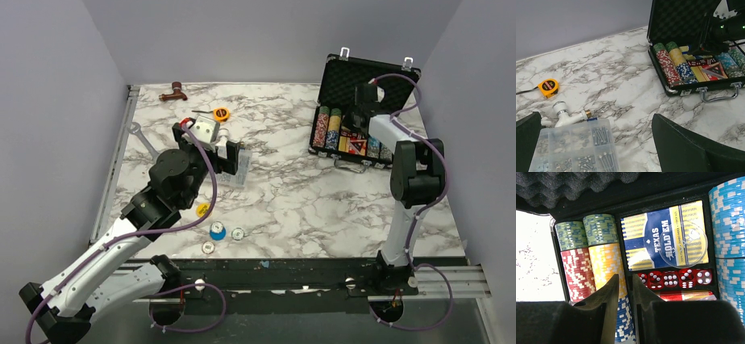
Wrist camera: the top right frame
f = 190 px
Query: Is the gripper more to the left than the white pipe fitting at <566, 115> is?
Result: No
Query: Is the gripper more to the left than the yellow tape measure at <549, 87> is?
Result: No
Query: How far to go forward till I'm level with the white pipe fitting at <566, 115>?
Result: That'd be 20 cm.
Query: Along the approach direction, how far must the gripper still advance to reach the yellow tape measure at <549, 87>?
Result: Roughly 30 cm.
